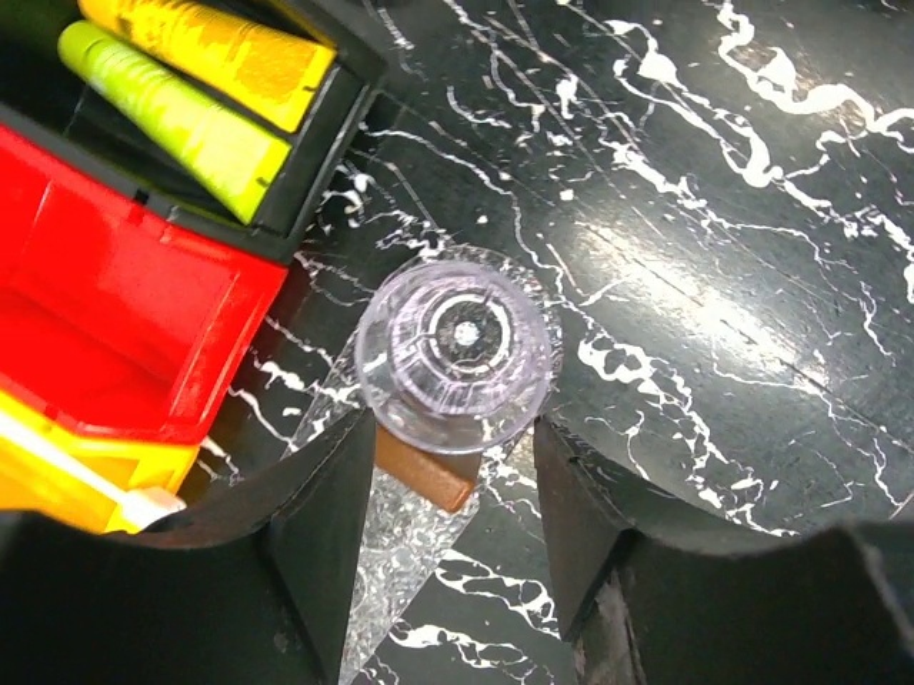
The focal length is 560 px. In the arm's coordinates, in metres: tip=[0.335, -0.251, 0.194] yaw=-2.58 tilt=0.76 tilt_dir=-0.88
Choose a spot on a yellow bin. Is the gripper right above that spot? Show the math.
Yellow bin: pixel (33, 484)
Where the gripper would land: (490, 347)
Gap right in the picture ~ -0.309 m
Gap up in the picture ~ -0.104 m
Picture right, in the arm's axes = (cos(yaw), sin(yaw)) = (cos(-2.58), sin(-2.58)) = (-0.846, -0.533)
Picture up, in the arm's axes = (-sin(yaw), cos(yaw)) = (0.533, -0.846)
Move = gap right * picture right + gap up * picture up = -0.309 * (-0.846, -0.533) + (-0.104) * (0.533, -0.846) = (0.206, 0.253) m
Target = tip + move = (0.335, -0.251) + (0.206, 0.253) = (0.541, 0.002) m
Distance to move = sqrt(0.206**2 + 0.253**2) = 0.326 m
Lined up (within 0.02 m)? 0.326 >= 0.02, so no
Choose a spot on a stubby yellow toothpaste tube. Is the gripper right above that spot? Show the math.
Stubby yellow toothpaste tube: pixel (264, 67)
Where the gripper would land: (490, 347)
Gap right in the picture ~ -0.114 m
Gap up in the picture ~ 0.142 m
Picture right, in the arm's axes = (cos(yaw), sin(yaw)) = (cos(-2.58), sin(-2.58)) = (-0.846, -0.533)
Picture up, in the arm's axes = (-sin(yaw), cos(yaw)) = (0.533, -0.846)
Move = gap right * picture right + gap up * picture up = -0.114 * (-0.846, -0.533) + 0.142 * (0.533, -0.846) = (0.172, -0.059) m
Target = tip + move = (0.335, -0.251) + (0.172, -0.059) = (0.507, -0.310) m
Distance to move = sqrt(0.172**2 + (-0.059)**2) = 0.182 m
Lined up (within 0.02 m)? 0.182 >= 0.02, so no
